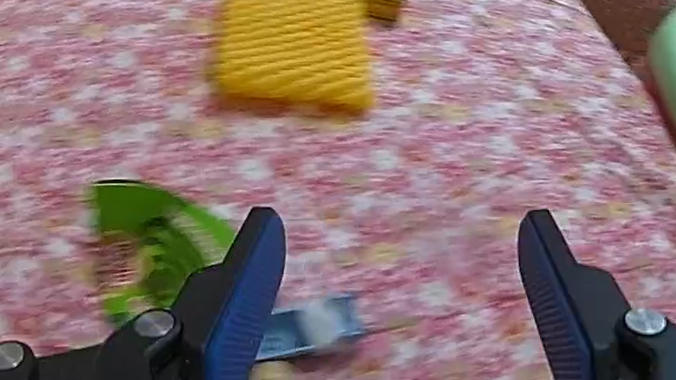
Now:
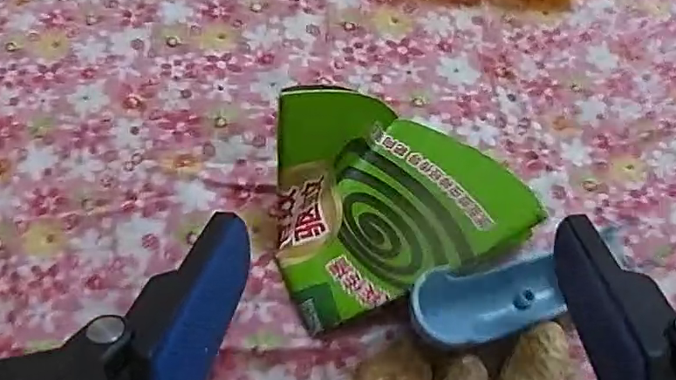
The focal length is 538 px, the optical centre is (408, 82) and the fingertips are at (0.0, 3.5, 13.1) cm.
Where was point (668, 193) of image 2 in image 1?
[420, 275]
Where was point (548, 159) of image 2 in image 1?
[312, 242]
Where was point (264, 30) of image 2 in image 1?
[120, 134]
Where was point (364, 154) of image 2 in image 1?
[166, 228]
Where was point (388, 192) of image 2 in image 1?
[175, 255]
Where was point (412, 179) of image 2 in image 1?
[192, 248]
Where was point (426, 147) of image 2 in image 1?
[213, 227]
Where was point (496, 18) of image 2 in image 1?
[295, 127]
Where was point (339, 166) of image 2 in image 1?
[144, 235]
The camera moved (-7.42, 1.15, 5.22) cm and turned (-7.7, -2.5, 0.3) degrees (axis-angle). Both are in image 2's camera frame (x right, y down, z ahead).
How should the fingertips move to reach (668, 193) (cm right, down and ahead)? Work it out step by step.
Same point in image 1: (420, 275)
Lens distortion: too large to triangulate
Depth by eye ~ 16.7 cm
Right of the camera ~ 9.0 cm
Down from the camera ~ 3.8 cm
From the fingertips = (right, down, depth) - fingertips = (9.0, 3.8, 16.7) - (0.0, 3.5, 13.1) = (9.0, 0.3, 3.6) cm
Between the fingers? no
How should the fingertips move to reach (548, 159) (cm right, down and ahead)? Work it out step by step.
Same point in image 1: (312, 242)
Lens distortion: small
Corrected for the turn = (312, 242) rotated by (7.7, 2.5, -0.3) degrees = (339, 166)
Shift in x = 339 - 548 = -209 px
Pixels from centre = 339 - 408 = -69 px
Depth = (focal length * move right - pixels from centre * move ahead) / shift = (538 * (-7.42) - (-69) * 5.22) / (-209) = (-3991.96 - (-360.18)) / (-209) = -3631.78 / (-209) = 17.4 cm
Right of the camera ~ 4.7 cm
Down from the camera ~ 2.6 cm
From the fingertips = (right, down, depth) - fingertips = (4.7, 2.6, 17.4) - (0.0, 3.5, 13.1) = (4.7, -0.9, 4.3) cm
Between the fingers? no
